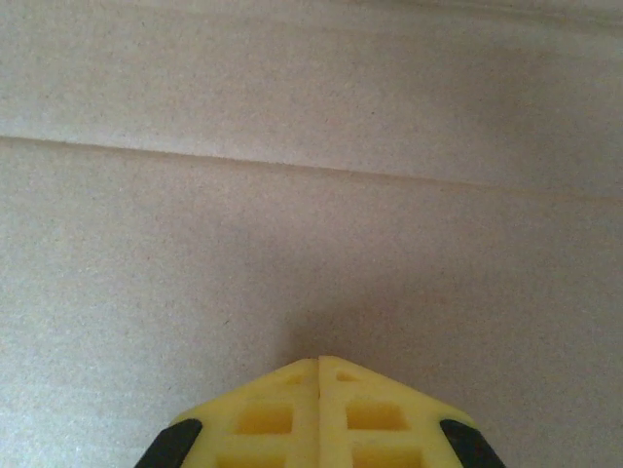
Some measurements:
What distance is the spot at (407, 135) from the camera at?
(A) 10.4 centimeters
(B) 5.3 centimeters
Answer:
A
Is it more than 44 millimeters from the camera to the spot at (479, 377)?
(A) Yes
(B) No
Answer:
A
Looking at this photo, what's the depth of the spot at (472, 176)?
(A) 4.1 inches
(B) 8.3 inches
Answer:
A
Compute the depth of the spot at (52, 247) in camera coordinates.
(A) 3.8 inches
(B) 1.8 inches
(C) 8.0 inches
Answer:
A
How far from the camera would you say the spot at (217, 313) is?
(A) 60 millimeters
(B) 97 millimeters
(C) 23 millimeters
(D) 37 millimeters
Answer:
B
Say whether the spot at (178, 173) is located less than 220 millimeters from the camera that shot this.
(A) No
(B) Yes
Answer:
B
